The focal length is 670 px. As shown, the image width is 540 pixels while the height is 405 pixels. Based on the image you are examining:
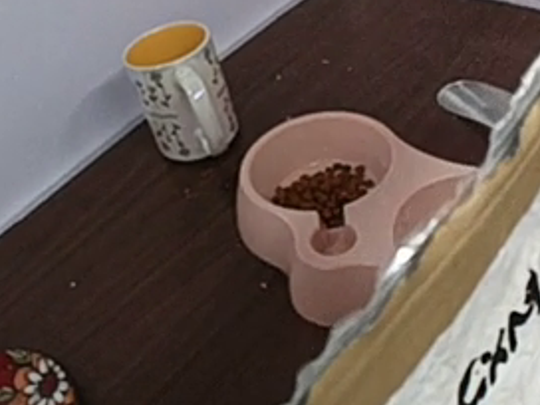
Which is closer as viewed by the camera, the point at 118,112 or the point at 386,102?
the point at 386,102

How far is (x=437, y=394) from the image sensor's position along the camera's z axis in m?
0.127

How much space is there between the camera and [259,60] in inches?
31.87

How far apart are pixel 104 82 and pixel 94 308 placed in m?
0.311

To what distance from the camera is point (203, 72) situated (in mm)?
628

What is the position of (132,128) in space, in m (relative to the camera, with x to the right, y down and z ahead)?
(-0.160, -0.088, 0.767)

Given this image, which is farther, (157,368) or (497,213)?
(157,368)

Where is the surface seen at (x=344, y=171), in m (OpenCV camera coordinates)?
(0.066, -0.027, 0.595)

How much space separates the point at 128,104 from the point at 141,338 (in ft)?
1.186

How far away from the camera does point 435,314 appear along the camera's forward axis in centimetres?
12.2

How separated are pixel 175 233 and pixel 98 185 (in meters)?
0.135

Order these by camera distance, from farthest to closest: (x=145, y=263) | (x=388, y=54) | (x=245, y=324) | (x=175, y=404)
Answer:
1. (x=388, y=54)
2. (x=145, y=263)
3. (x=245, y=324)
4. (x=175, y=404)

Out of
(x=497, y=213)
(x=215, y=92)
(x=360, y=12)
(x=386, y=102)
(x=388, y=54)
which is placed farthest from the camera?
(x=360, y=12)

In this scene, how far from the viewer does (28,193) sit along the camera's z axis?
2.359ft

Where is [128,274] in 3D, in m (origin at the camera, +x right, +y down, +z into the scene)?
(-0.126, 0.064, 0.582)

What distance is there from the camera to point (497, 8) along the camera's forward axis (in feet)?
2.595

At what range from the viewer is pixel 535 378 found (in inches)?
6.24

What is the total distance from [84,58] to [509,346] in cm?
67.1

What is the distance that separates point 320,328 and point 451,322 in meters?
0.376

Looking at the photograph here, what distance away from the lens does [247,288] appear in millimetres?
541

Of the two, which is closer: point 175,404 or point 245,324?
point 175,404

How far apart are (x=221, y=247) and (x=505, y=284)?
17.78 inches

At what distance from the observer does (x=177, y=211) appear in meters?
0.633
